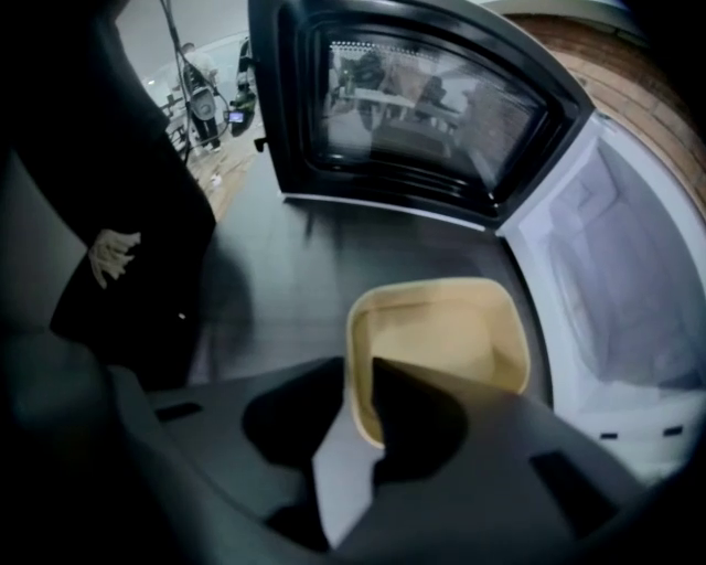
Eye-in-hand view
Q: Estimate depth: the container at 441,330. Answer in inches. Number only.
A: 6.5
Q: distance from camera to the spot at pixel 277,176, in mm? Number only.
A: 192
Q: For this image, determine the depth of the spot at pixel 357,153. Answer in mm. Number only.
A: 179
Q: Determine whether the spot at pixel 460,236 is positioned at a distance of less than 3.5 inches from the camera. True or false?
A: false
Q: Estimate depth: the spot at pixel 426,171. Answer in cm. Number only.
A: 18.5
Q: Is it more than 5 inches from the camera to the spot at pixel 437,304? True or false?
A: true
